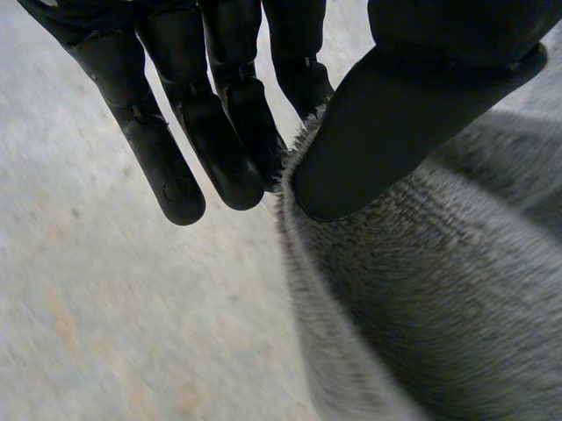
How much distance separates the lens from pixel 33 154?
56.3cm

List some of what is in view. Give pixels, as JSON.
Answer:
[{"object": "towel", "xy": [439, 307]}]

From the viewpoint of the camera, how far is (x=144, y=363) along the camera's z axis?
1.501ft

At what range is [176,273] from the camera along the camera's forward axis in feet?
1.653

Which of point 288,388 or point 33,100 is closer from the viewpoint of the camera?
point 288,388

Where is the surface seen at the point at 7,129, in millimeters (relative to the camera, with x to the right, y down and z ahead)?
(-462, -142, 575)

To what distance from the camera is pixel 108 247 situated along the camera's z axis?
51.4 cm

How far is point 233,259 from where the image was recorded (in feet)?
1.687

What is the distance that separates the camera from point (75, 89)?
0.613 meters

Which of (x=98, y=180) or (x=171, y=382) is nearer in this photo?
(x=171, y=382)

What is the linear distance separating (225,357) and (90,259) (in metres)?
0.247

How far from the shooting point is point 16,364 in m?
0.450

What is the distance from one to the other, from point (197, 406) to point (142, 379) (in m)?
0.081

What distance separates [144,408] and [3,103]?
1.833ft

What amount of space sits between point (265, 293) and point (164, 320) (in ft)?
0.477

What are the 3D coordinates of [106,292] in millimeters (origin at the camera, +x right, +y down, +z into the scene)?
(-251, 113, 490)

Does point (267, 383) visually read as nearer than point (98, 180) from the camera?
Yes

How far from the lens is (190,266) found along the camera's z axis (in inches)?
20.01
